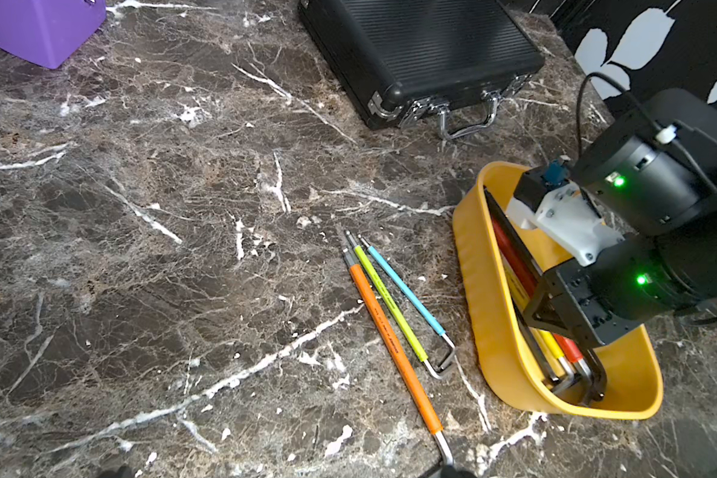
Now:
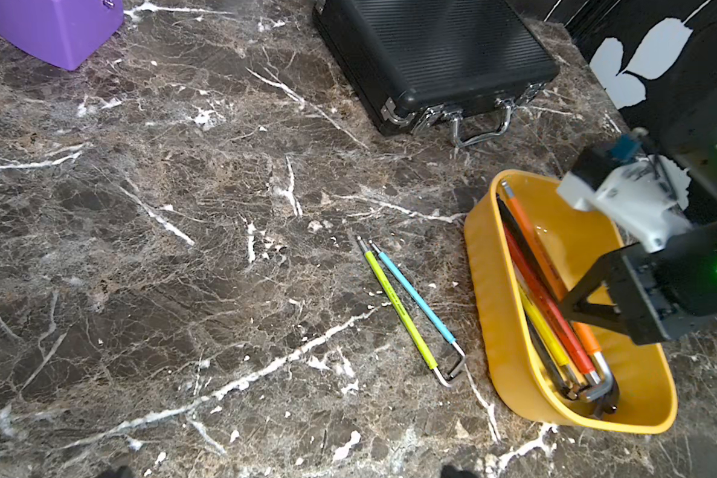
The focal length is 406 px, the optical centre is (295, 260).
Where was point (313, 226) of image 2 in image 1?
[302, 222]
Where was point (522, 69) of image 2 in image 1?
[507, 61]
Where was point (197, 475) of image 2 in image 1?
[189, 475]
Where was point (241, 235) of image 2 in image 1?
[230, 233]
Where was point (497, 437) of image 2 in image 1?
[487, 427]
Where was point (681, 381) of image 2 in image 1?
[667, 366]
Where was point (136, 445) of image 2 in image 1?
[126, 446]
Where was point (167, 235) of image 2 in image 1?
[154, 234]
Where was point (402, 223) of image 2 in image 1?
[391, 217]
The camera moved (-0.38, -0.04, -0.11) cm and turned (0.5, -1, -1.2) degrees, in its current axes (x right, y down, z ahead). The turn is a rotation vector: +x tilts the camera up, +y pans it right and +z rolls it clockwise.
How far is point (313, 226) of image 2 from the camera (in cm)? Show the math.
Same point in image 1: (302, 222)
Lens distortion: small
Without the rotation = (302, 222) rotated by (-0.5, 1, 1.2) degrees = (310, 226)
Shift in x = 310 − 313 = -3 px, too small to triangulate
Depth by eye ≈ 41.0 cm
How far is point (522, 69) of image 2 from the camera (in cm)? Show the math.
Same point in image 1: (507, 61)
Lens distortion: small, but non-square pixels can throw off triangulation
Depth by eye ≈ 54.0 cm
